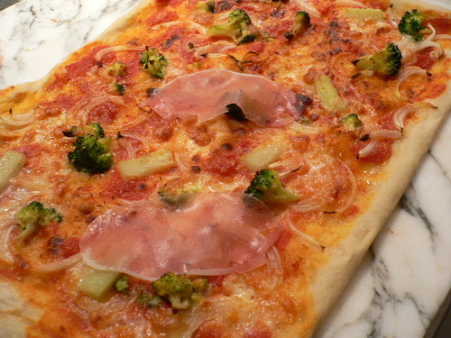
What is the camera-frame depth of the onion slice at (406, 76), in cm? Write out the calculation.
Edges: (419, 67), (400, 99)
Physical size parallel to the image plane ~ 3.7 cm
Apparent size = sqrt((419 - 400)**2 + (99 - 67)**2) = 37 px
Focal length ~ 460 px
Depth = focal length * physical size / apparent size = 460 * 3.7 / 37 = 46.0 cm
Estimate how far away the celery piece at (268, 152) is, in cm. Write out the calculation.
Edges: (246, 168), (285, 139)
Physical size parallel to the image plane ~ 4.2 cm
Apparent size = sqrt((285 - 246)**2 + (168 - 139)**2) = 49 px
Depth = focal length * physical size / apparent size = 460 * 4.2 / 49 = 39.4 cm
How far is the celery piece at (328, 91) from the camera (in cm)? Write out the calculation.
Edges: (320, 75), (340, 111)
Physical size parallel to the image plane ~ 4.2 cm
Apparent size = sqrt((340 - 320)**2 + (111 - 75)**2) = 41 px
Depth = focal length * physical size / apparent size = 460 * 4.2 / 41 = 47.1 cm
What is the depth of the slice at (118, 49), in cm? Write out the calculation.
Edges: (95, 59), (143, 47)
Physical size parallel to the image plane ~ 5.4 cm
Apparent size = sqrt((143 - 95)**2 + (59 - 47)**2) = 49 px
Depth = focal length * physical size / apparent size = 460 * 5.4 / 49 = 50.7 cm
